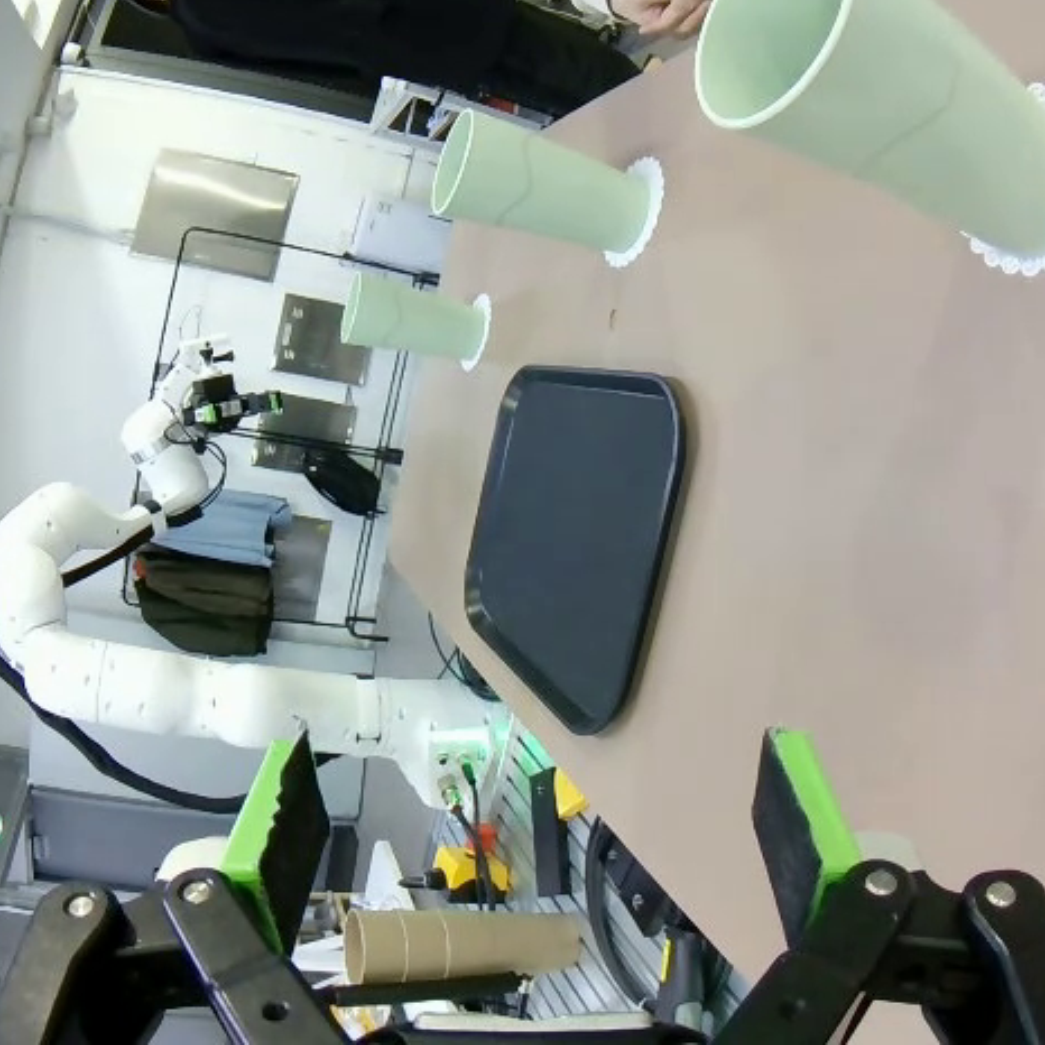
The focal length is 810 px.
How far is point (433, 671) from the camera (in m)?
3.576
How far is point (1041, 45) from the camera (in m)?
0.274
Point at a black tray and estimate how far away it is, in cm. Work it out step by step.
Position in the image: (586, 460)
Edges: (537, 694), (606, 371)
Apparent size = sqrt((606 - 537)^2 + (694 - 371)^2) = 330 px
Physical size: about 26.4 cm
Distance from the camera = focal length * physical size / apparent size = 810 * 26.4 / 330 = 64.8 cm
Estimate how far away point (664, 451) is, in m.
0.543
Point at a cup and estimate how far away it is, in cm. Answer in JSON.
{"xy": [839, 63], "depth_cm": 19.8}
